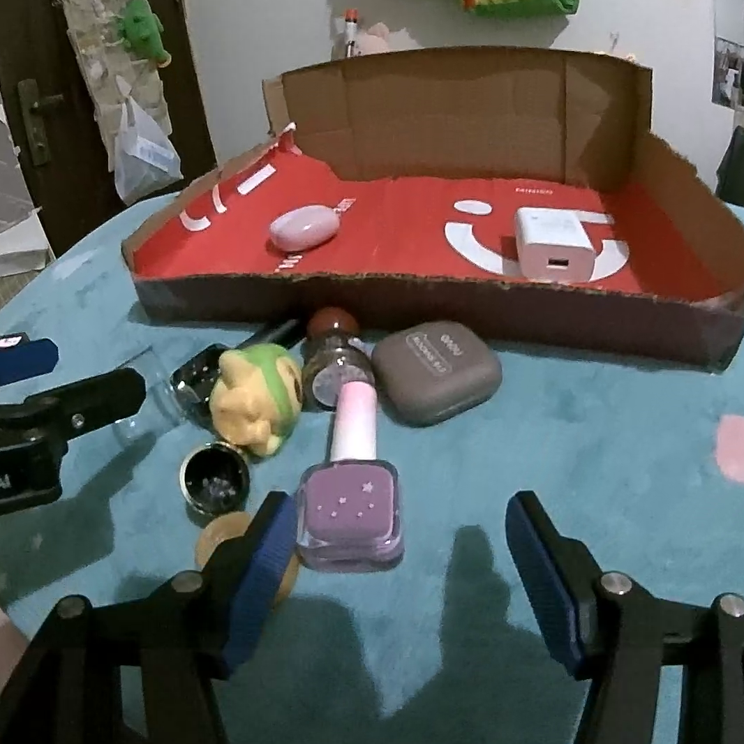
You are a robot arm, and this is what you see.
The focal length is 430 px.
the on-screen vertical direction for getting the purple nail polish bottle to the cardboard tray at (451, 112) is up
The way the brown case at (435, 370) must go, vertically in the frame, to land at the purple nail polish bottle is down.
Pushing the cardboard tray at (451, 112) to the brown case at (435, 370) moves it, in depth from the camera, closer
